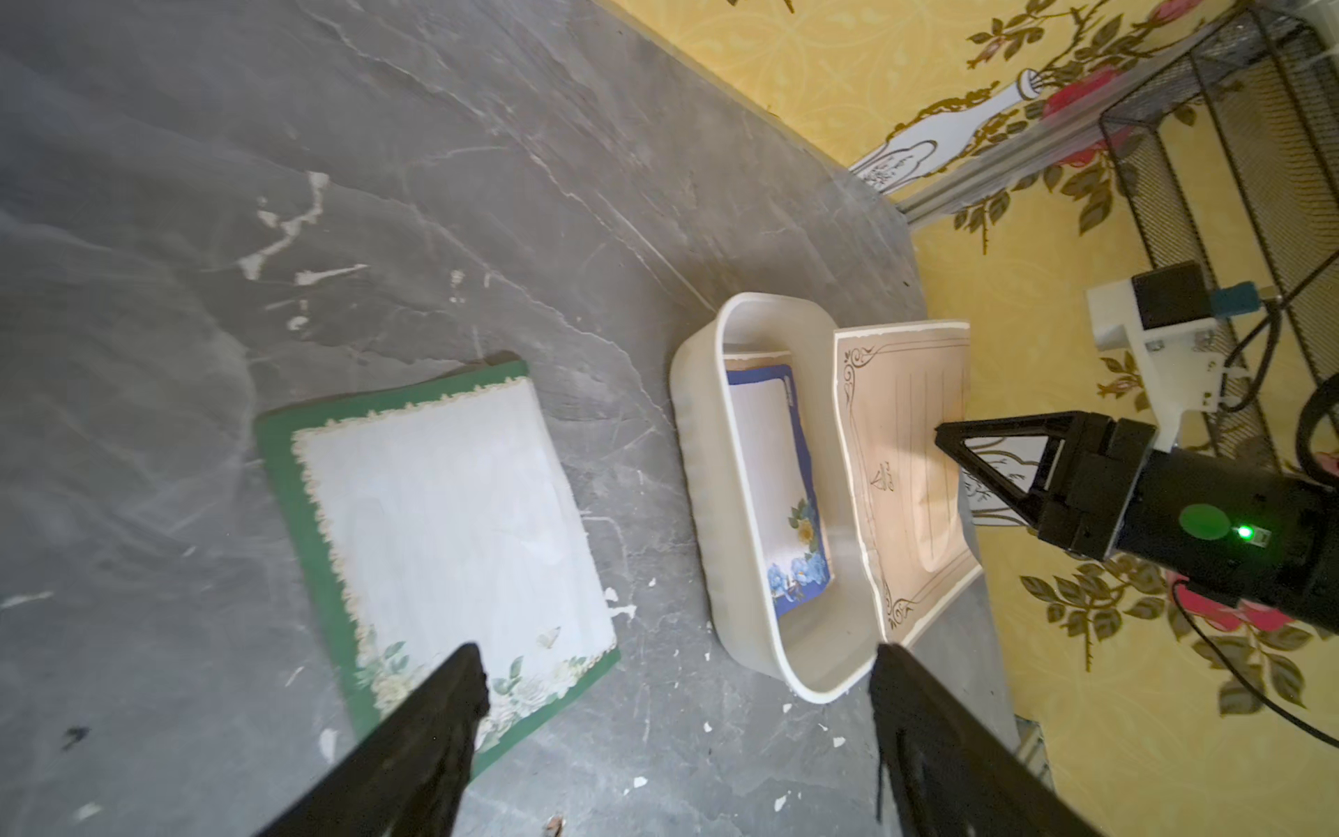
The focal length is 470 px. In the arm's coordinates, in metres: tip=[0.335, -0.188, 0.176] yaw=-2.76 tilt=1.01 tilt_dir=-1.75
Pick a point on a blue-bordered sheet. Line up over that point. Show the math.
Blue-bordered sheet: at (775, 493)
Spot straight below the gripper: (442, 618)
Offset right in the picture ≈ 0.226 m
Offset up in the picture ≈ 0.074 m
Picture right, in the arm's axes = (cos(yaw), sin(yaw)) = (cos(-2.76), sin(-2.76)) = (-0.928, -0.372)
Picture up, in the arm's axes = (-sin(yaw), cos(yaw)) = (0.372, -0.928)
Move = offset right × picture right + offset up × picture up = 0.226 × (-0.928, -0.372) + 0.074 × (0.372, -0.928) = (-0.182, -0.153) m
Goal = tip + move = (0.335, -0.188) + (-0.182, -0.153) = (0.153, -0.341) m
Distance to move = √((-0.182)² + (-0.153)²) = 0.238 m
Already lined up (within 0.02 m)? 0.238 ≥ 0.02, so no
